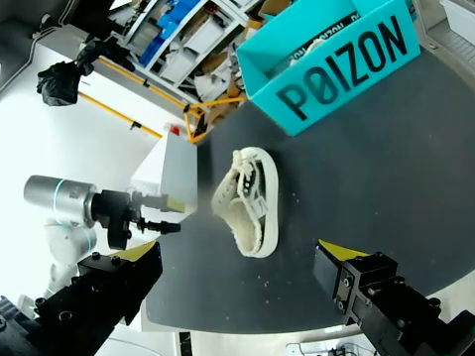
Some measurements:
the shoe at (245, 196) breadth - 13.7cm
